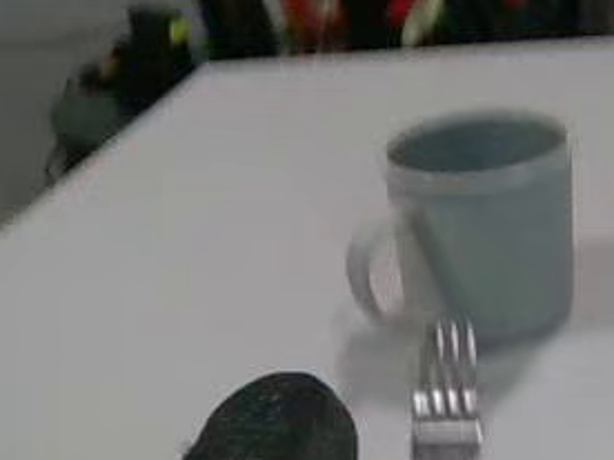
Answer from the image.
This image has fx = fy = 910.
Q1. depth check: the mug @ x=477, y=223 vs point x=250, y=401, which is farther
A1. The mug @ x=477, y=223

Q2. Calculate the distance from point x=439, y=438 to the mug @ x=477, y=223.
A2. 8.2 centimetres

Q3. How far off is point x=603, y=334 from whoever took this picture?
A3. 35.6 centimetres

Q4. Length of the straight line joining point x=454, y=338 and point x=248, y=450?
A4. 28.8 centimetres

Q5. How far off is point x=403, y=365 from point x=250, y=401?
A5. 27.8 centimetres

